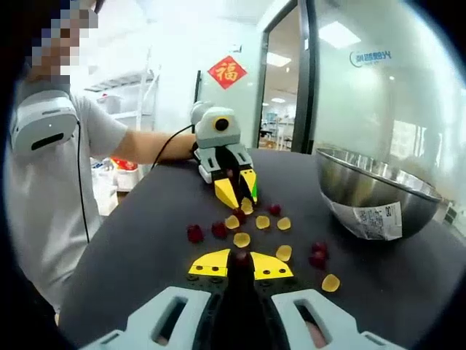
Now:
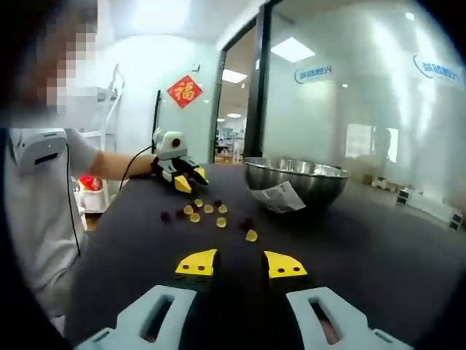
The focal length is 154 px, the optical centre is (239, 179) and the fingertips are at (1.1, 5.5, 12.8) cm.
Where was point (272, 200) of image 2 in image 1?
[364, 223]
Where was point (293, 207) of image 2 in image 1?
[386, 236]
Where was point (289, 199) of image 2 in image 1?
[389, 226]
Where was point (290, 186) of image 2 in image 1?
[399, 210]
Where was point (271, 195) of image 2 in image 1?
[366, 217]
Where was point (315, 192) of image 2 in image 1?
[408, 216]
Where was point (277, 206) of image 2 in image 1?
[364, 231]
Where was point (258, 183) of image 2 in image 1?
[341, 189]
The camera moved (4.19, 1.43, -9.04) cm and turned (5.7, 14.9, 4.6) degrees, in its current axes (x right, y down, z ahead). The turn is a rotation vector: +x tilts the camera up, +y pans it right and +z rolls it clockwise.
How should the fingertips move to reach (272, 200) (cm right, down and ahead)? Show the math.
In image 1: (364, 223)
Lens distortion: too large to triangulate
Depth ~ 21.7 cm
Right of the camera ~ 4.8 cm
Down from the camera ~ 3.0 cm
From the fingertips = (right, down, depth) - fingertips = (4.8, 3.0, 21.7) - (1.1, 5.5, 12.8) = (3.7, -2.5, 8.9) cm
Would the fingertips close on that exact spot? no
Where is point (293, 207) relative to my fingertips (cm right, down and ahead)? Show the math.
In image 1: (386, 236)
Lens distortion: too large to triangulate
Depth ~ 20.6 cm
Right of the camera ~ 7.6 cm
Down from the camera ~ 4.0 cm
From the fingertips = (right, down, depth) - fingertips = (7.6, 4.0, 20.6) - (1.1, 5.5, 12.8) = (6.5, -1.5, 7.8) cm
Would the fingertips close on that exact spot? no
